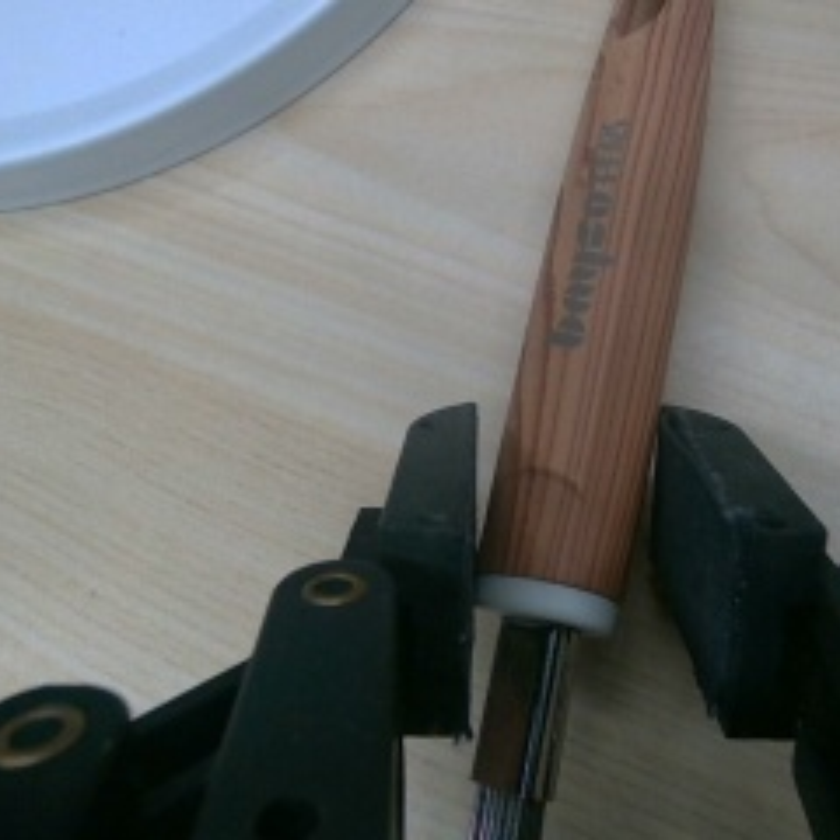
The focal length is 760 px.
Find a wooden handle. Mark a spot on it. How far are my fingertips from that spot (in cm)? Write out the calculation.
Where the fingertips would meet: at (563, 463), depth: about 11.2 cm
Wooden handle: at (593, 358), depth: about 8.8 cm
Forward = object depth - fingertip depth = 8.8 - 11.2 = -2.4 cm
Right of the fingertips: about 0.2 cm
Down from the fingertips: about -1.4 cm
Straight-line distance = sqrt(forward^2 + right^2 + down^2) = sqrt((-2.4)^2 + 0.2^2 + (-1.4)^2) = 2.8 cm
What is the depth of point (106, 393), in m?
0.136
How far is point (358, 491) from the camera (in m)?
0.124
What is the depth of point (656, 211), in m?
0.094
